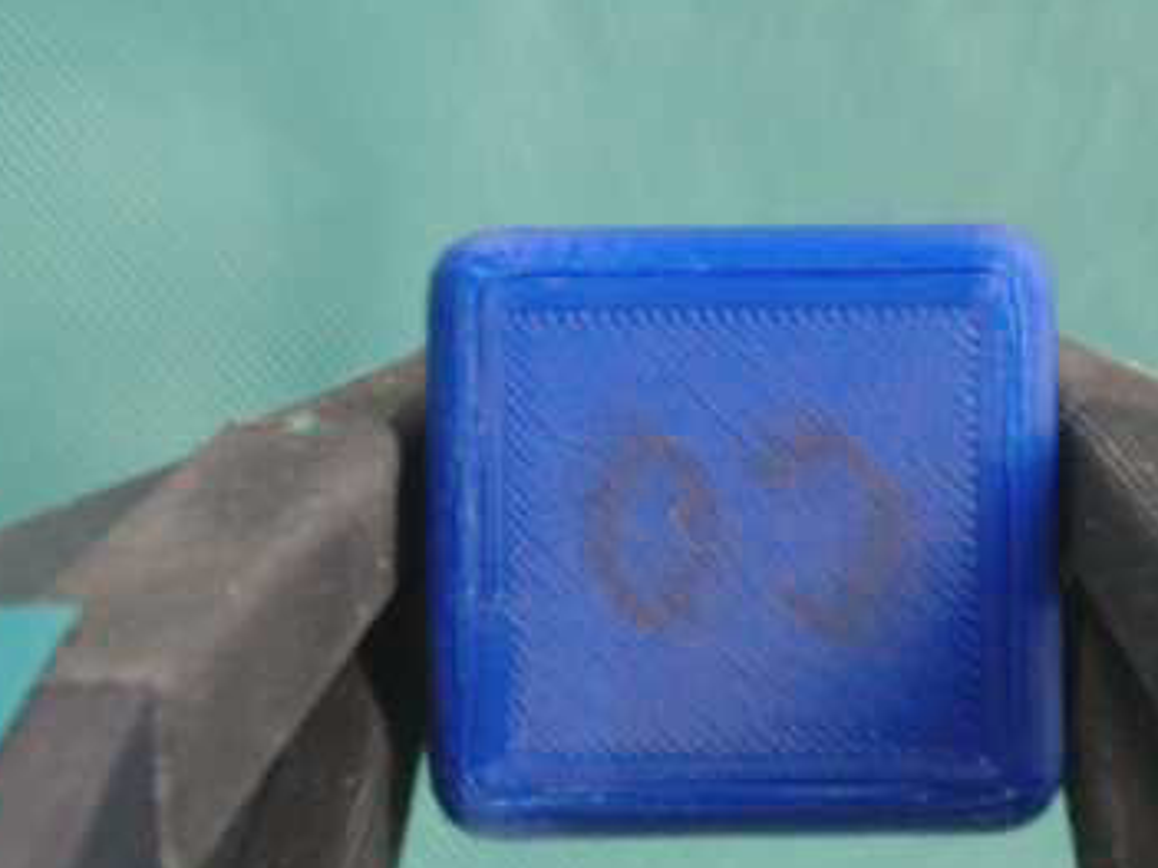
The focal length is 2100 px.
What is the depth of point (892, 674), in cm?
13.0
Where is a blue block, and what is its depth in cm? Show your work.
Position in the image: (747, 463)
Edge pixels: (429, 532), (1049, 526)
Apparent span = √((1049 − 429)² + (532 − 526)²) = 620 px
Actual span ≈ 3.9 cm
Distance = focal length × actual span / apparent span = 2100 × 3.9 / 620 = 13.2 cm
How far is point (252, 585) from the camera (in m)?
0.109
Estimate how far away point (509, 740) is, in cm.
13.0
